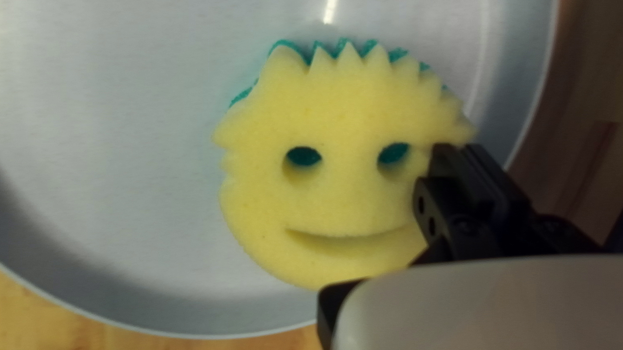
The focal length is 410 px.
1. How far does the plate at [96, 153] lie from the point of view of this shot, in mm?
Approximately 176 mm.
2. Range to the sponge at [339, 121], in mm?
Approximately 147 mm.
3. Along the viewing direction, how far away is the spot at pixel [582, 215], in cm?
Approximately 25.6 cm.
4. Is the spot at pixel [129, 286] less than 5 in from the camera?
No.
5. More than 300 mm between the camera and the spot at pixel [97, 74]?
No.
